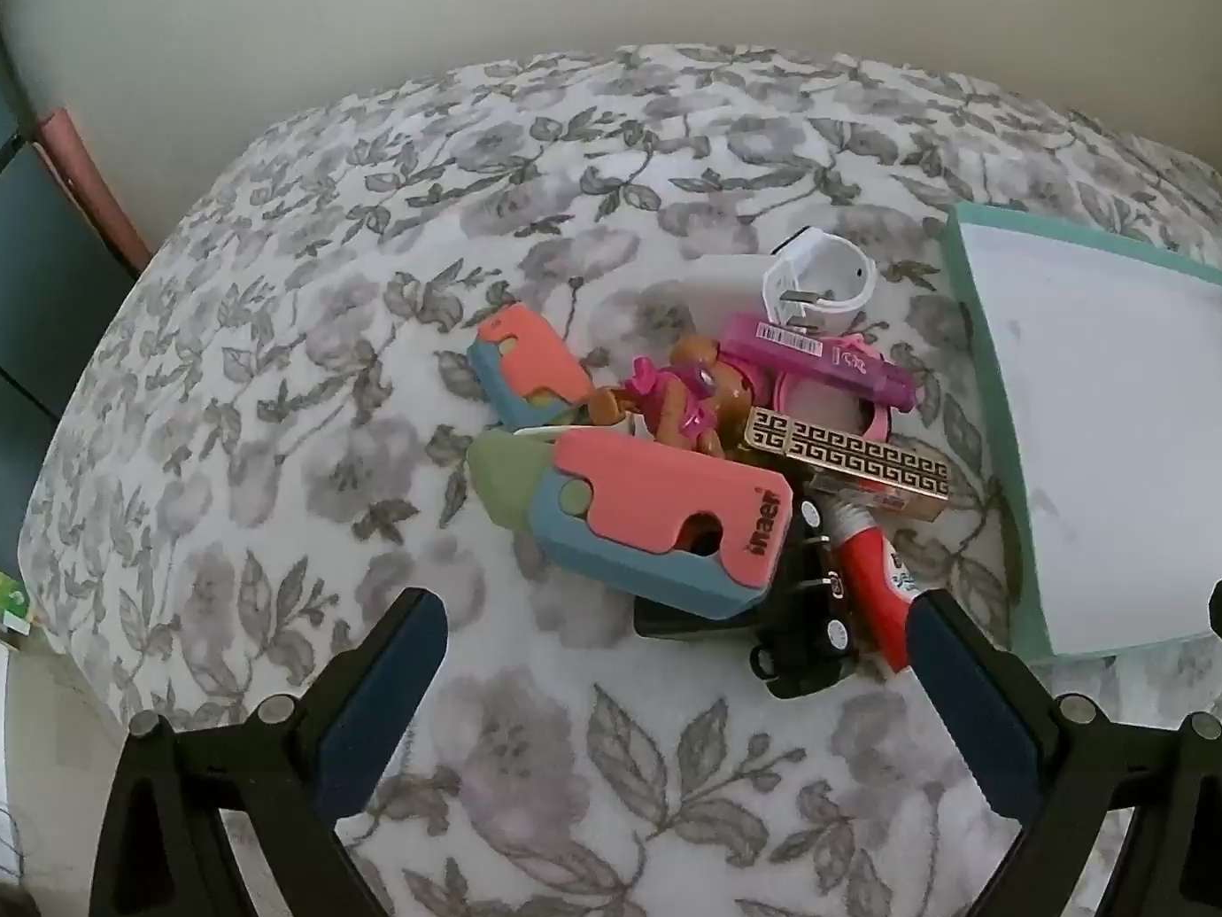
[request] How far does the gold patterned box at x=874, y=474 sit from the red bottle at x=884, y=586, in millimetres?
[reply] 40
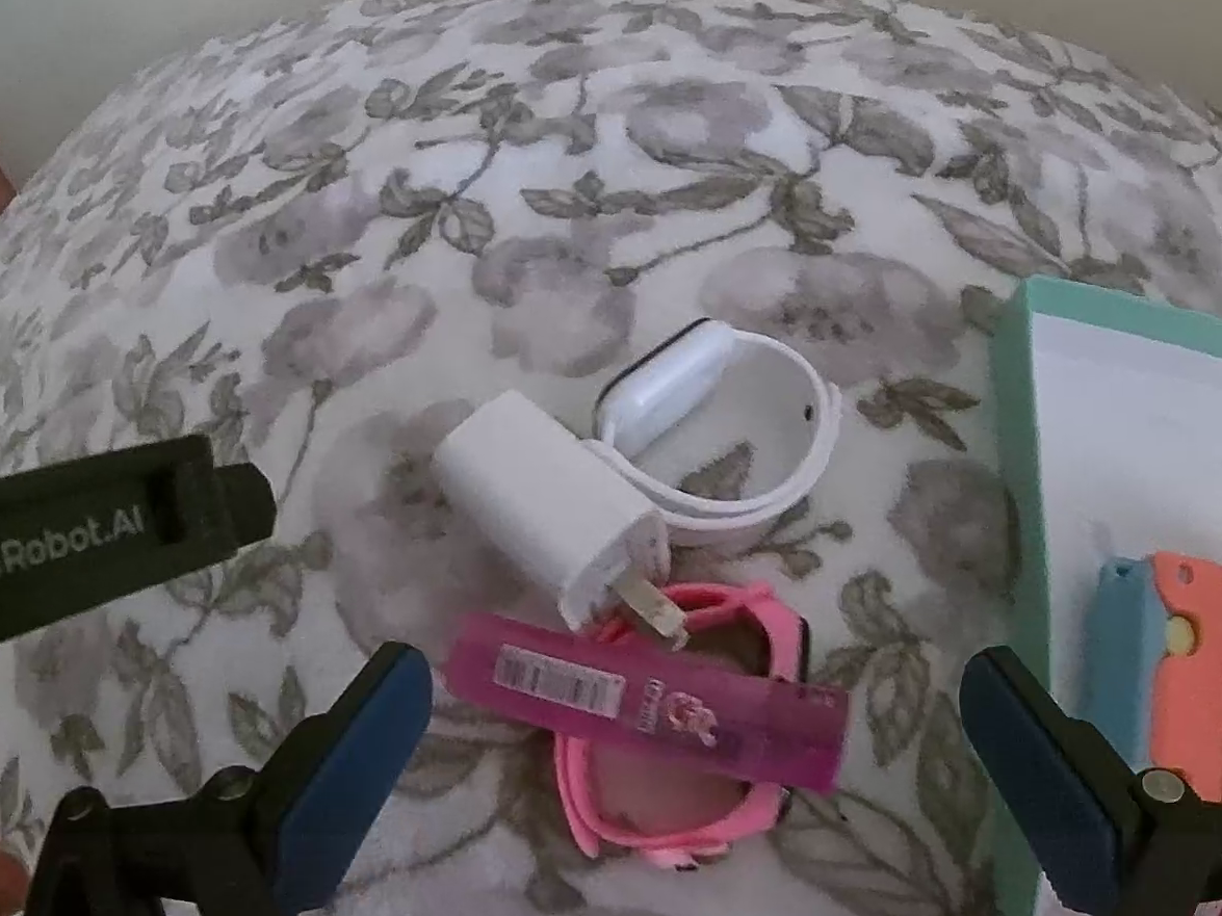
[request] How far does the white charger plug at x=549, y=504 sit from the white watch at x=658, y=391, in millimetres?
[reply] 39
